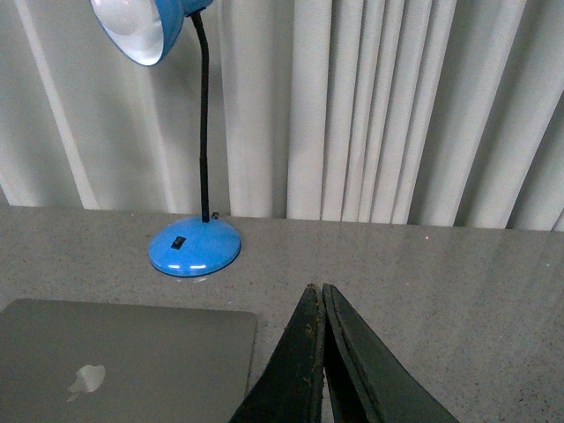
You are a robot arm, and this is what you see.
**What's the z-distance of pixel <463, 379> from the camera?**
Looking through the camera, pixel <463, 379> is about 14.1 inches away.

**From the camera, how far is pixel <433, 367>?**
The z-distance from the camera to pixel <433, 367> is 14.6 inches.

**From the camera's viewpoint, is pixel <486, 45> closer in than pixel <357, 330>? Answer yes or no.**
no

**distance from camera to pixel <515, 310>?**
Measured from the camera, pixel <515, 310> is 17.4 inches away.

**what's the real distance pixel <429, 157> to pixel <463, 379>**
Between pixel <429, 157> and pixel <463, 379>, the distance is 13.9 inches.

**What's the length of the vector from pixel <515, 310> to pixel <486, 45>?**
The estimated distance from pixel <486, 45> to pixel <515, 310> is 13.7 inches.

